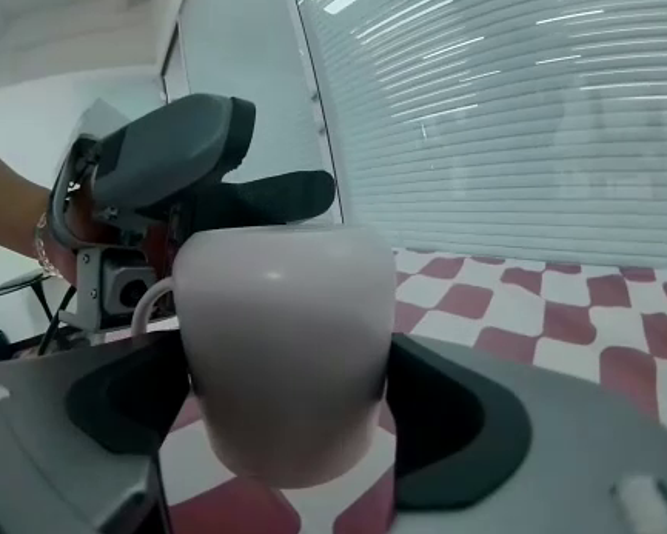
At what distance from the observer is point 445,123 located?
1.250 feet

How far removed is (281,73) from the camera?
0.572m

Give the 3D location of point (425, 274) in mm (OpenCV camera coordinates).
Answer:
(167, 17, 424)

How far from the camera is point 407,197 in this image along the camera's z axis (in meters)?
0.498

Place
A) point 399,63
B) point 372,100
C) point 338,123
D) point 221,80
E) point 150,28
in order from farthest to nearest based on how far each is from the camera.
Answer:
point 150,28 → point 221,80 → point 338,123 → point 372,100 → point 399,63

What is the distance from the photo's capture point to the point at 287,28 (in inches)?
18.64

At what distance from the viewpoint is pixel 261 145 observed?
79.6 centimetres

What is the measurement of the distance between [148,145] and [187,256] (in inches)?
1.54

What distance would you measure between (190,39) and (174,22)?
0.592m

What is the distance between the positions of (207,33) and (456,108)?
1.368m

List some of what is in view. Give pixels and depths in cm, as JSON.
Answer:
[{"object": "cup", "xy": [285, 345], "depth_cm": 5.6}]

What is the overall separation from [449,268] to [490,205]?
138mm

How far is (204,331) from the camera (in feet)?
0.183

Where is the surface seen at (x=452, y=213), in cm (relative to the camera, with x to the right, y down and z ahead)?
(23.8, -10.0, 44.6)

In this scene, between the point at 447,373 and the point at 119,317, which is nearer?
the point at 447,373

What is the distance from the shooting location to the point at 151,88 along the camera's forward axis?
1579 millimetres

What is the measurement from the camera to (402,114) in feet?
1.384

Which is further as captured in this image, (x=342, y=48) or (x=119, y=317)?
(x=342, y=48)
